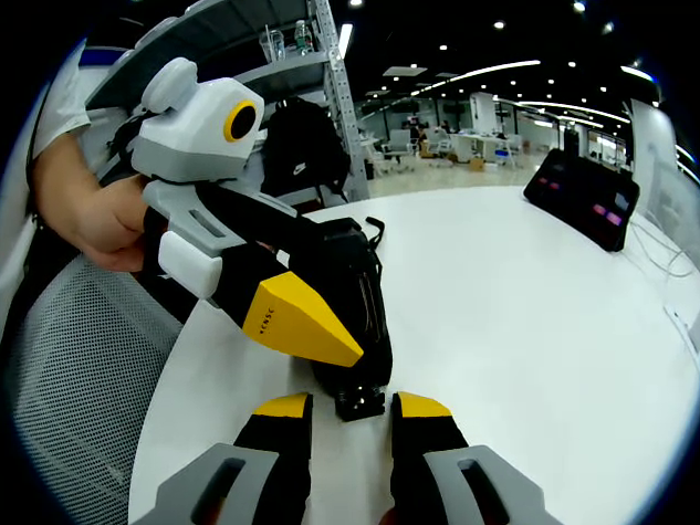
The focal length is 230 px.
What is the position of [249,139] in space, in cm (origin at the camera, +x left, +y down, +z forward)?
(5.7, -7.1, 11.2)

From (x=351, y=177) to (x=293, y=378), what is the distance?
0.815 metres

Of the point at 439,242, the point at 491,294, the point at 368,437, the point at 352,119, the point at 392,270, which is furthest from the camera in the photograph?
the point at 352,119

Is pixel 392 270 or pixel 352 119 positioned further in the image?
pixel 352 119

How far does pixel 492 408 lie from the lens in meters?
0.096

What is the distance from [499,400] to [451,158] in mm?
4400

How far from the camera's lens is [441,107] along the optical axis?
4.393 meters

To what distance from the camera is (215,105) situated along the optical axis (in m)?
0.076

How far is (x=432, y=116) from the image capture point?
14.876 feet

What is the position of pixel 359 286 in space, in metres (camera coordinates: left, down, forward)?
(-0.005, 0.012, 0.112)

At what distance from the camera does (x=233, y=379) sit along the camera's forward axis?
0.150m

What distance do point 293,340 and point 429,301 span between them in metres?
0.131

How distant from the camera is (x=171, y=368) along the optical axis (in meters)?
0.163

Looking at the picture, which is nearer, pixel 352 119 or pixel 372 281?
pixel 372 281

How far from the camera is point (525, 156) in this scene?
3498mm

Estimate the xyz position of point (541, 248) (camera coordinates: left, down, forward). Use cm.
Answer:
(-23.5, -2.2, 21.8)

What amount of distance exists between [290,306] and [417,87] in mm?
6106

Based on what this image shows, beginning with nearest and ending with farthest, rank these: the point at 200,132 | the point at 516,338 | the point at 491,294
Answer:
the point at 200,132 → the point at 516,338 → the point at 491,294

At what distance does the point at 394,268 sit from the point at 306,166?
0.750 meters

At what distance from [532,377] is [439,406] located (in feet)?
0.270

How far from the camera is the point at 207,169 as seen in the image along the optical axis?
3.87 inches

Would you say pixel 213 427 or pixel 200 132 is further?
pixel 213 427

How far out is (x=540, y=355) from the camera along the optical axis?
0.112 metres
